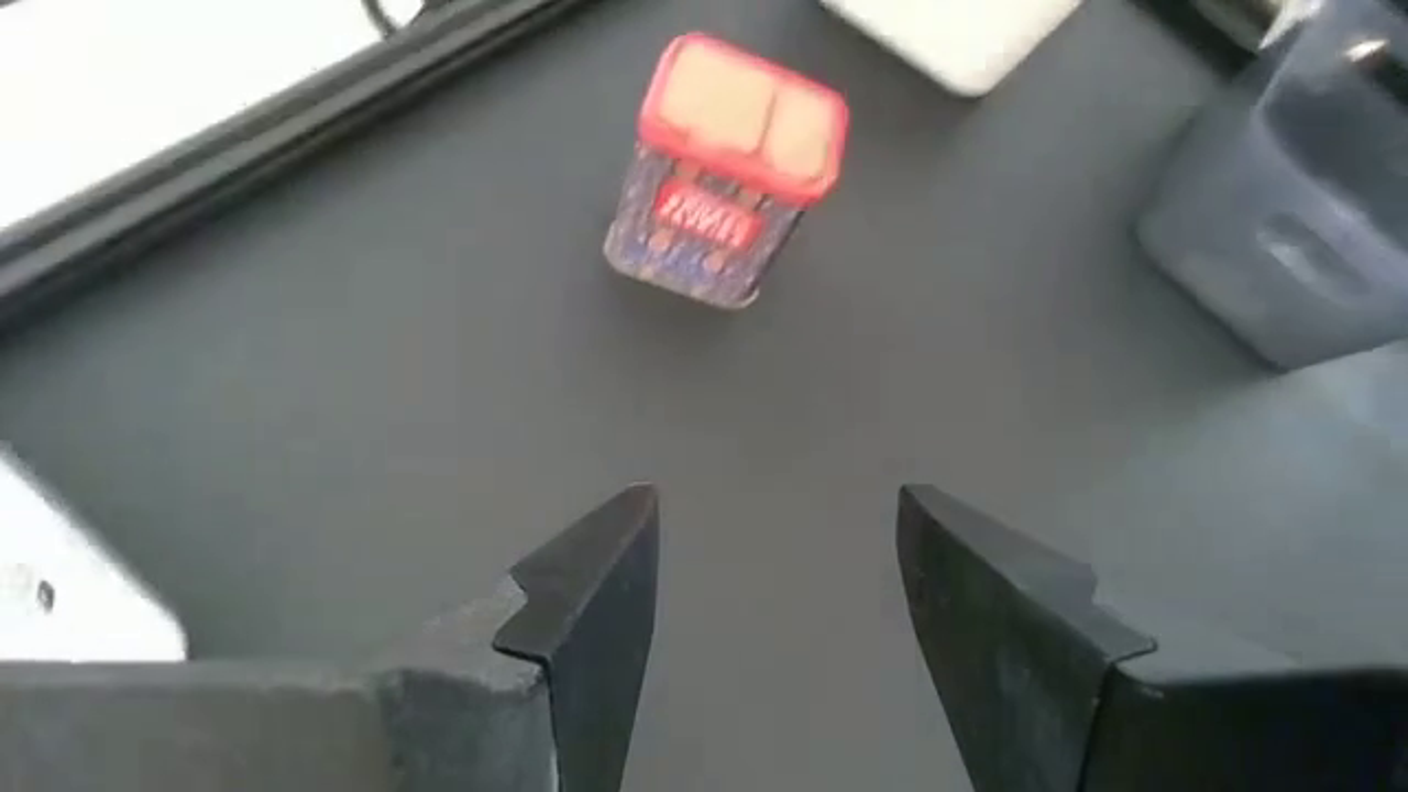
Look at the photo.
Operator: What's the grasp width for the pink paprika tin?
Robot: About 6.0 centimeters across.
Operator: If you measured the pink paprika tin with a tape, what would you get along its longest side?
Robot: Best guess, 9.3 centimeters.
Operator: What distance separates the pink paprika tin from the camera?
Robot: About 22.8 centimeters from the camera.
